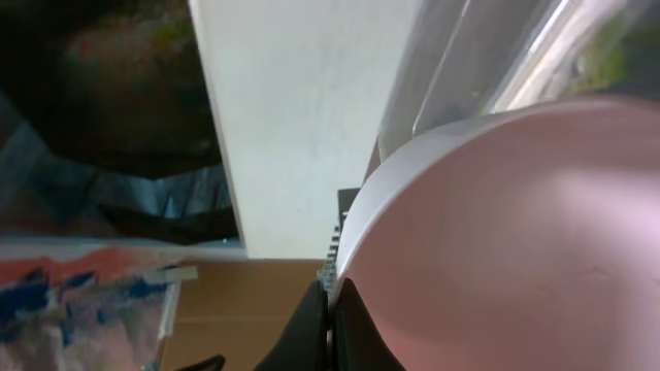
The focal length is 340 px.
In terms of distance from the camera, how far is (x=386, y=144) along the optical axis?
332 mm

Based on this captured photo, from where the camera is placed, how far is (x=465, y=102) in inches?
12.51

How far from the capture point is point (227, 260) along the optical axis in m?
1.152

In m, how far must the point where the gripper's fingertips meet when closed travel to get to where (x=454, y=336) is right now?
0.079

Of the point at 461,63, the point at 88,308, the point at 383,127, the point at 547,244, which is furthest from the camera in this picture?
the point at 88,308

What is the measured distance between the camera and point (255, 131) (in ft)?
2.490

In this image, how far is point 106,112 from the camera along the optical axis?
766 mm

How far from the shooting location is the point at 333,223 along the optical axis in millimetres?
1101

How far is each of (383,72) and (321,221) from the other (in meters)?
0.567

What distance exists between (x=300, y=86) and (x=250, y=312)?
0.756 m

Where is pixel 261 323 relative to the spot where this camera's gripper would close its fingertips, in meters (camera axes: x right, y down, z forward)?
(-0.208, 0.408, 0.966)

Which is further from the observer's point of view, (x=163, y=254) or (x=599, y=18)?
(x=163, y=254)

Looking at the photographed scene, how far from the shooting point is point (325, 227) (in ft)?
3.686

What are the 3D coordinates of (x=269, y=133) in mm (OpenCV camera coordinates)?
(-131, -115, 764)

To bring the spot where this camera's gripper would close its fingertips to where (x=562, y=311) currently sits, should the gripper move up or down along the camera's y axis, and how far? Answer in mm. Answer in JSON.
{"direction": "down", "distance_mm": 19}

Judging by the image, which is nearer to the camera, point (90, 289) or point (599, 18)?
point (599, 18)

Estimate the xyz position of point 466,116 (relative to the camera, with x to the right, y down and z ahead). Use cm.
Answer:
(13.9, -6.7, 33.1)

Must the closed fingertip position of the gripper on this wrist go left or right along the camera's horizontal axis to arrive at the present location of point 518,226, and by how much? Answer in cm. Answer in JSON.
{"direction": "right", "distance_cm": 7.6}

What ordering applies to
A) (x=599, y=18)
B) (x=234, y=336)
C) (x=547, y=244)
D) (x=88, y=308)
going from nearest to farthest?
(x=547, y=244) < (x=599, y=18) < (x=88, y=308) < (x=234, y=336)

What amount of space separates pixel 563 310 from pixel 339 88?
591mm

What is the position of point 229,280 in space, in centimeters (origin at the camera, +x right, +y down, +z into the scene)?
(-32.4, 32.2, 110.9)

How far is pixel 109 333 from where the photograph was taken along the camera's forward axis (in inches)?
33.13

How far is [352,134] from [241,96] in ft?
0.853

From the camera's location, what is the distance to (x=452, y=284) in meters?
0.140

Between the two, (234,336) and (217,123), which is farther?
(234,336)

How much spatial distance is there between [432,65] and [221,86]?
1.587 feet

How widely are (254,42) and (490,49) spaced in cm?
42.9
